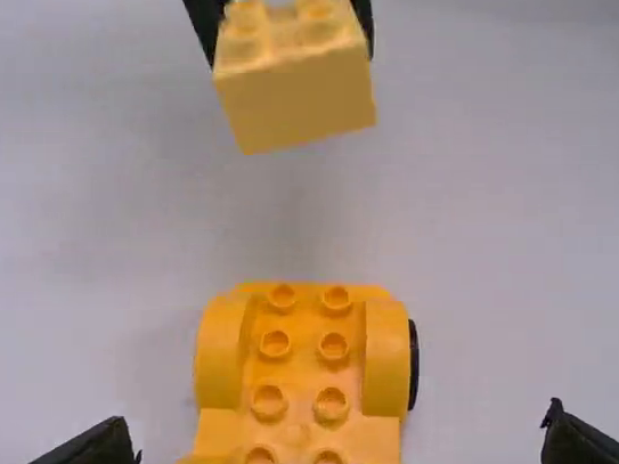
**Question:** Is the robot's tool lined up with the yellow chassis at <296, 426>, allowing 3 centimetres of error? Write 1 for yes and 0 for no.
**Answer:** 1

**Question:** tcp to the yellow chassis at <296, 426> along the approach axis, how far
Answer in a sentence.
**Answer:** Projected onto the approach axis, the distance from the fingertips to the yellow chassis at <296, 426> comes to 0.012 metres.

